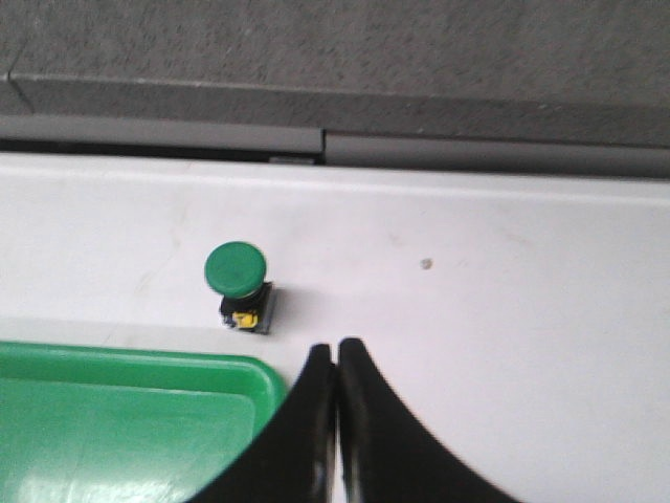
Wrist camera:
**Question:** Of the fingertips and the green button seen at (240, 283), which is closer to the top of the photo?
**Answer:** The green button seen at (240, 283)

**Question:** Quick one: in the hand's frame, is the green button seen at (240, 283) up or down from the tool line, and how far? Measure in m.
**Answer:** Down by 0.063 m

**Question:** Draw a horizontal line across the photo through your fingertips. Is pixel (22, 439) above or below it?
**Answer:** Below

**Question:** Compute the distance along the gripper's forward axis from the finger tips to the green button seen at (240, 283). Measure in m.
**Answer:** Around 0.183 m

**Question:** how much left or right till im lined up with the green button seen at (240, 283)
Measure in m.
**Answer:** Left by 0.059 m

